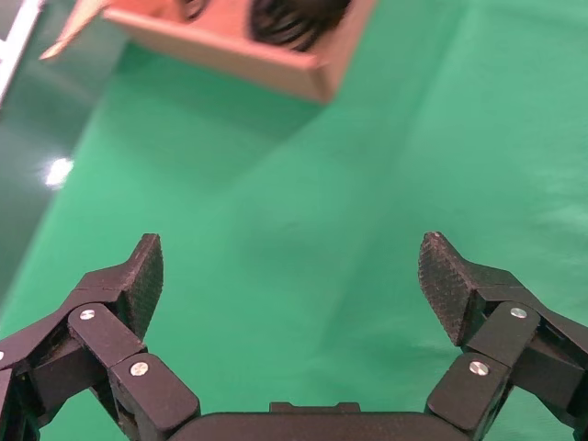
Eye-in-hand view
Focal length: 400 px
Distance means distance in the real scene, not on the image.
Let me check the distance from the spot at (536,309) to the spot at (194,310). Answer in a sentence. The vector from the spot at (536,309) to the spot at (194,310) has a length of 23.8 cm.
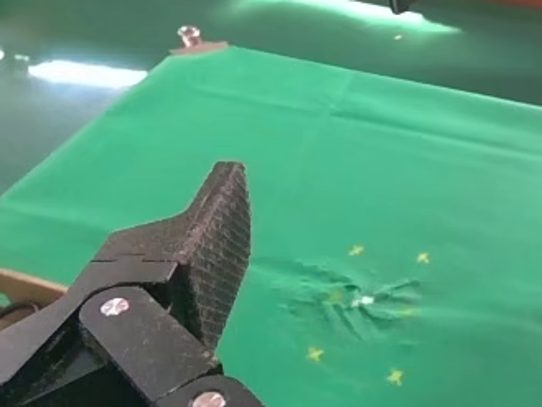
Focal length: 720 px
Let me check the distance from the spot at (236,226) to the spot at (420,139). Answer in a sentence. The vector from the spot at (236,226) to the spot at (420,139) has a length of 66.9 cm.
